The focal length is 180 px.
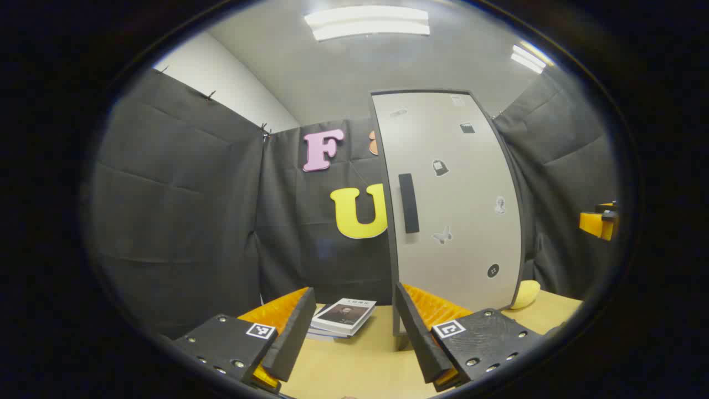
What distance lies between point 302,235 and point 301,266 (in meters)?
0.21

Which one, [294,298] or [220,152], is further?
[220,152]

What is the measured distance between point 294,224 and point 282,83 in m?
2.29

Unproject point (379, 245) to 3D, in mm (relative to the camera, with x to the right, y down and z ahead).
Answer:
(145, 278, 929)

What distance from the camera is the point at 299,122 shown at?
9.528 feet

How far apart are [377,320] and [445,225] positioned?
646mm

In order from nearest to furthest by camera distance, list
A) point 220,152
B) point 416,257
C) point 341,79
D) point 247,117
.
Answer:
1. point 416,257
2. point 220,152
3. point 247,117
4. point 341,79

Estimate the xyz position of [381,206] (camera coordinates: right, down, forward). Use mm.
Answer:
(163, 35, 972)

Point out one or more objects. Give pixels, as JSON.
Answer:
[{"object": "table", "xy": [355, 366]}]

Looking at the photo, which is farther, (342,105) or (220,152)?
(342,105)

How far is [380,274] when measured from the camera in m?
0.89

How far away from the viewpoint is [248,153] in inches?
42.57

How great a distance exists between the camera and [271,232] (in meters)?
1.00

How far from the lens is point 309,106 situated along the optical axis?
96.69 inches

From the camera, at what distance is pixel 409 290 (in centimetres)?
12.4

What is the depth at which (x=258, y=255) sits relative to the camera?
0.95 meters

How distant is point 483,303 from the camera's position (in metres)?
0.29

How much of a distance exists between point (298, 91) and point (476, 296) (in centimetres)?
298.0
